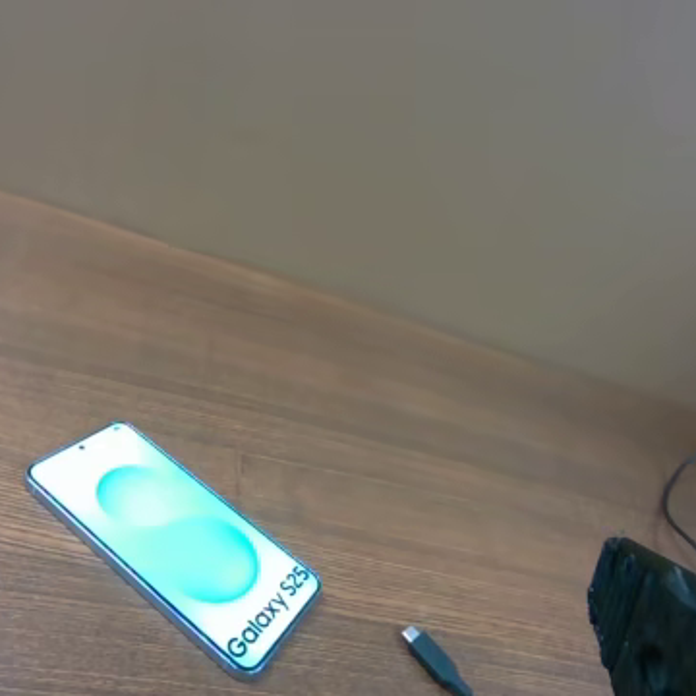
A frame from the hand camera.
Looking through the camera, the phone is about 302 millimetres away.
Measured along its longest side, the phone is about 148 millimetres.
